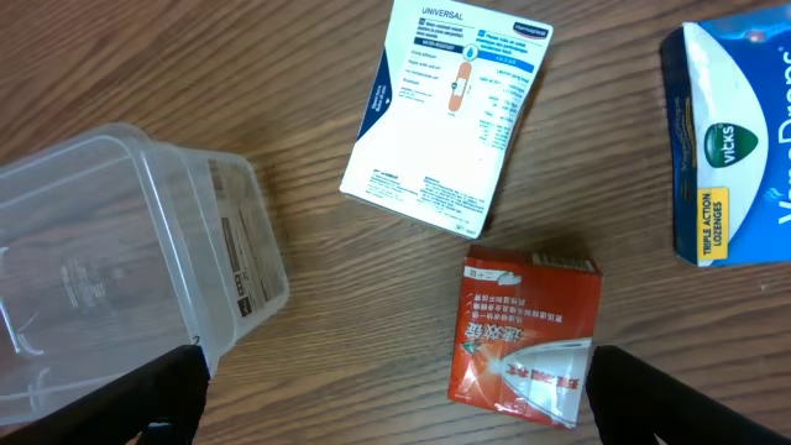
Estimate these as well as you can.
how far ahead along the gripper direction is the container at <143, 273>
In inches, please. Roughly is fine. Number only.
8
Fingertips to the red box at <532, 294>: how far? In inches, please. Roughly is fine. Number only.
5
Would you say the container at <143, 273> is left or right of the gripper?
left
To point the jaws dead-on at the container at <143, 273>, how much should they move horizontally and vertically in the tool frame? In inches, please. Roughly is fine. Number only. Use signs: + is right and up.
(-8, -4)
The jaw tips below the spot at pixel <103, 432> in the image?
no
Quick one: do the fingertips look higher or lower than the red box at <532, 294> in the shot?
lower
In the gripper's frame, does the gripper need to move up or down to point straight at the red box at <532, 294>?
down
